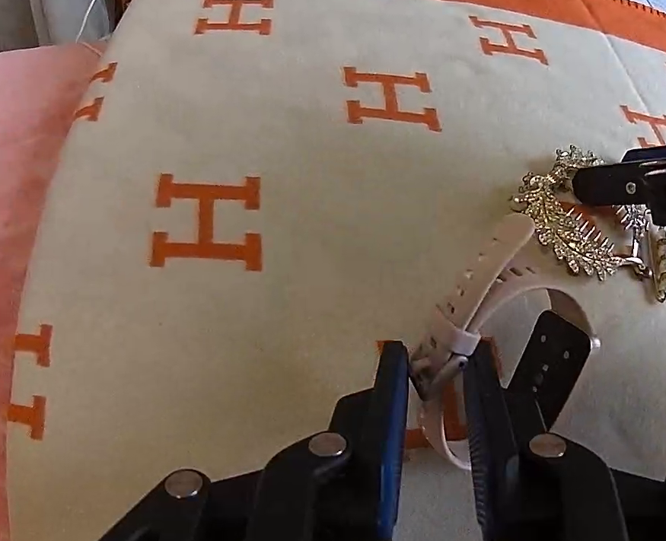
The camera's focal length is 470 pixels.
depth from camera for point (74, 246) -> 177 millimeters
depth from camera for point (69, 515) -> 132 millimeters
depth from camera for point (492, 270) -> 110 millimeters
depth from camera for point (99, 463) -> 142 millimeters
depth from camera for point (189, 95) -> 216 millimeters
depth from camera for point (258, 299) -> 173 millimeters
